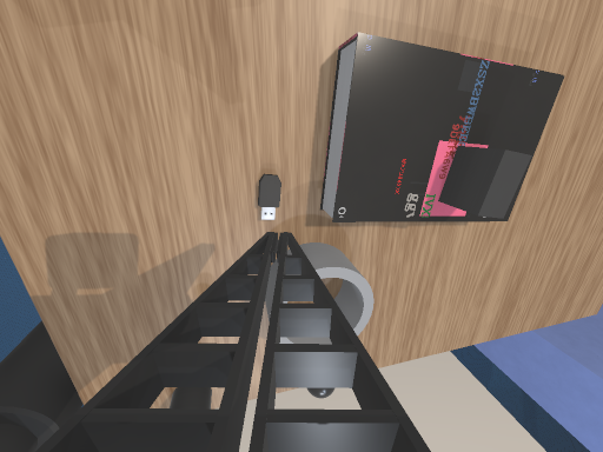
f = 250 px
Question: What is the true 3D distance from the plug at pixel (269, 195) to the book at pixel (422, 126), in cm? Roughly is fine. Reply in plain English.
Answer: Roughly 13 centimeters.

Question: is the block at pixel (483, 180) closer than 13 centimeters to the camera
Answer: No.

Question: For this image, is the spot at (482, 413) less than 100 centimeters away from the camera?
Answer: Yes.

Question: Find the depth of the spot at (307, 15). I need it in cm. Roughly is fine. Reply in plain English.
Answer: 18 centimeters.

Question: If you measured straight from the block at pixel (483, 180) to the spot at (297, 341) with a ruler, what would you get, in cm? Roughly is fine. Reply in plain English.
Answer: My estimate is 20 centimeters.

